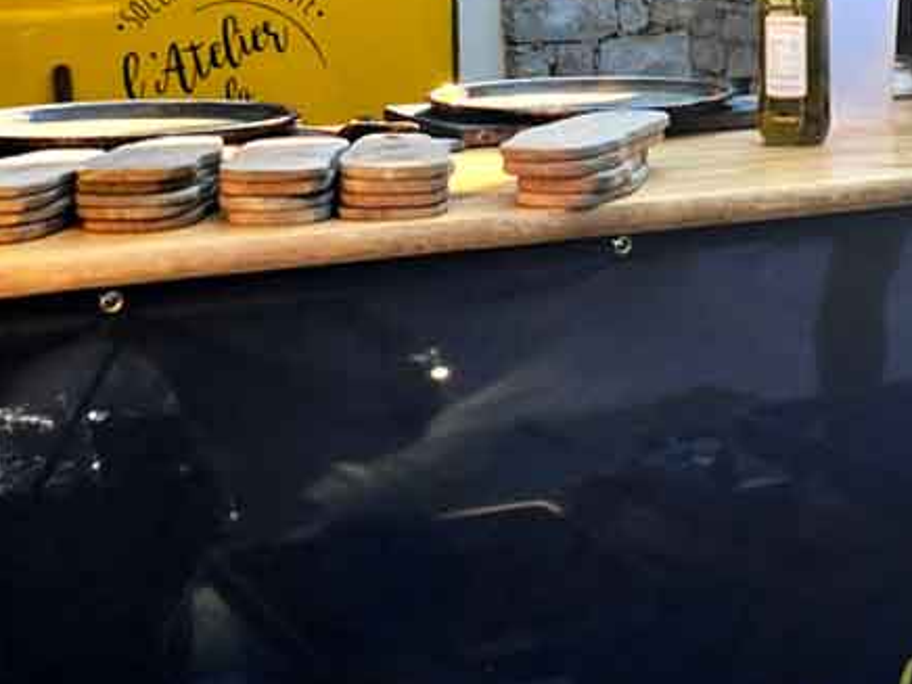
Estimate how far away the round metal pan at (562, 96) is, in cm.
305.3
